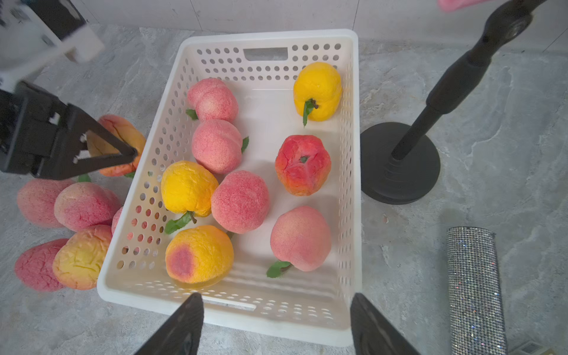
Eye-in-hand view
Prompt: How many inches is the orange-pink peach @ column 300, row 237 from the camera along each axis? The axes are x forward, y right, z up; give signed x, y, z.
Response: 8.1, 1.0, -1.9

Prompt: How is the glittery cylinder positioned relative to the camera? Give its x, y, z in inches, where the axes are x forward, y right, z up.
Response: 7.5, 7.6, -4.2

